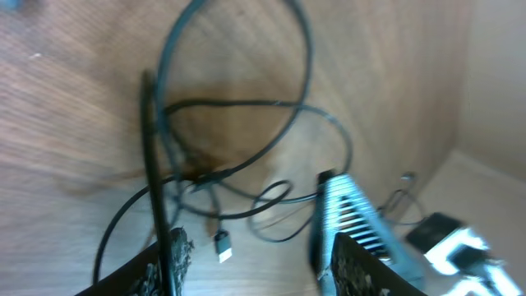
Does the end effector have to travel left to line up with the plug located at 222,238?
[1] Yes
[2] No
[1] Yes
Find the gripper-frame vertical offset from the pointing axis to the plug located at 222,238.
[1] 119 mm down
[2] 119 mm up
[1] 119 mm down
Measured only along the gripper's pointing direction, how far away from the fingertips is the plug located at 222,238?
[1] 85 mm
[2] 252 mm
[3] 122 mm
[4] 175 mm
[3] 122 mm
